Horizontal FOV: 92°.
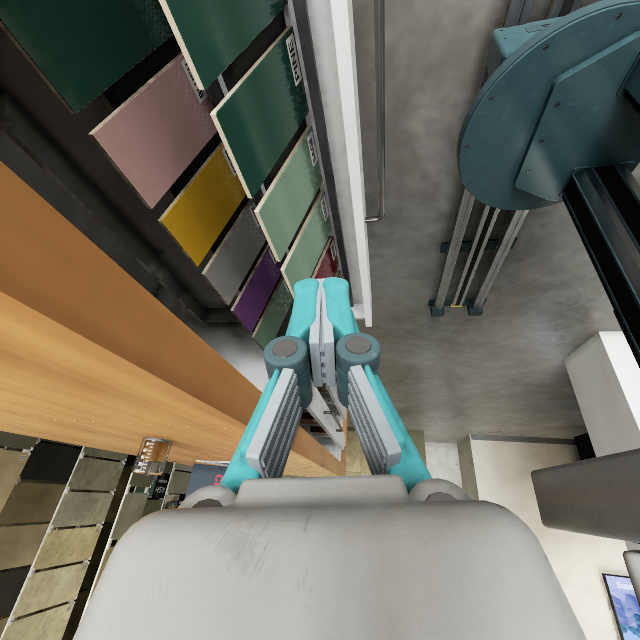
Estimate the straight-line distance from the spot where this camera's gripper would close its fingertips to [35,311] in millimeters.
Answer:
202

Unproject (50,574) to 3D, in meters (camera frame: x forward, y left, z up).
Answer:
(2.766, 2.434, -2.298)

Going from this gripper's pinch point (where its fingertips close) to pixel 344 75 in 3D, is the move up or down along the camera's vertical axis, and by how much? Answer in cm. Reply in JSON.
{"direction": "up", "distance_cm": 29.2}

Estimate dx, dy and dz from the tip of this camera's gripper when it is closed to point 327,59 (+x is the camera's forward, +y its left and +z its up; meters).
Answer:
(0.277, -0.009, 0.350)

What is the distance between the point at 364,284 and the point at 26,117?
67.9 cm

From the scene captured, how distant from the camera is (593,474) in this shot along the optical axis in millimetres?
396

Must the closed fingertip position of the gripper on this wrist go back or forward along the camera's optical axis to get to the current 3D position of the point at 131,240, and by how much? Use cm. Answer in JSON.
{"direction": "forward", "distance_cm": 58.5}

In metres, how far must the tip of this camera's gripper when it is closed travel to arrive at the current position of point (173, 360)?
0.26

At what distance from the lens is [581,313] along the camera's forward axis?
5.638 feet

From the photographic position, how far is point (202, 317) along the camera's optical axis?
3.287ft

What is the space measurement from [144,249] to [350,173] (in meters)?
0.56

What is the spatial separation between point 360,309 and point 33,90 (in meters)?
0.79

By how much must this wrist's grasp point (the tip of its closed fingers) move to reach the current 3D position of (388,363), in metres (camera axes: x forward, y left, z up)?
(2.428, -0.572, -0.366)

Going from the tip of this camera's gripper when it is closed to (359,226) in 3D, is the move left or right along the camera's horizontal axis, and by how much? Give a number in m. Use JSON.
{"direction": "right", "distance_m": 0.072}

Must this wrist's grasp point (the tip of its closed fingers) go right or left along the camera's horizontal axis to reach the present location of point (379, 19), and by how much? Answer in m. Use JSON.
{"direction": "right", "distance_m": 0.067}

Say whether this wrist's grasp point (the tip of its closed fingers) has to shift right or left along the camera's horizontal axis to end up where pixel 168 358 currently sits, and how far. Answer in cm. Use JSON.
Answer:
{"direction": "left", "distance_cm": 16.4}

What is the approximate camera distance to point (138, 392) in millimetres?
374

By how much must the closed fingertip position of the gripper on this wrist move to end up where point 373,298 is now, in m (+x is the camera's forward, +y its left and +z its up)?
(1.620, -0.306, 0.122)

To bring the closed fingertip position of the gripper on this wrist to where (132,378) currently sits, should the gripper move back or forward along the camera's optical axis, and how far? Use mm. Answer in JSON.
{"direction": "forward", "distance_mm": 187}

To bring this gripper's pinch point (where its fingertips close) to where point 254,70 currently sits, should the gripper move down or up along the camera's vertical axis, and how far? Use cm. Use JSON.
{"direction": "up", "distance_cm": 27.3}
